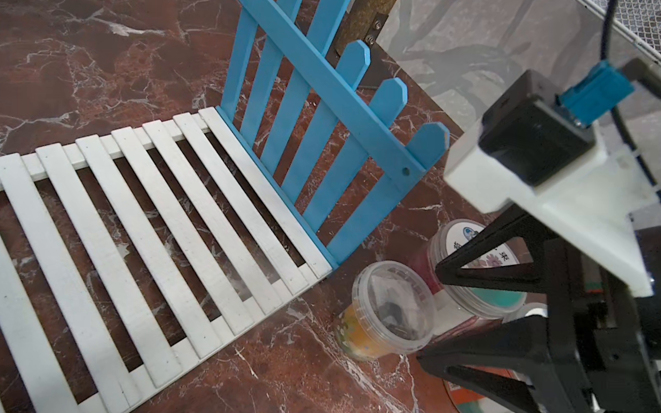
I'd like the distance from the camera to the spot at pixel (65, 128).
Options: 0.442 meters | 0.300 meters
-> 0.300 meters
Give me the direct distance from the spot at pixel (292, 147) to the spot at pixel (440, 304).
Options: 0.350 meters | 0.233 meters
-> 0.233 meters
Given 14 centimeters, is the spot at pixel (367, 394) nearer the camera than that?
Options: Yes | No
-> No
